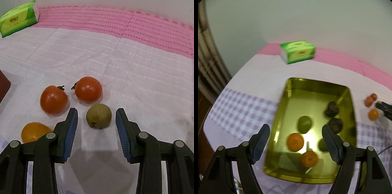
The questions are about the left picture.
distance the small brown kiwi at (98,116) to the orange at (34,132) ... 6.5 centimeters
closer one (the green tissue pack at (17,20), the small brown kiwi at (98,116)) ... the small brown kiwi
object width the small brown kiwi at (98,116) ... 2.6 centimeters
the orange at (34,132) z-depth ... 10.1 centimeters
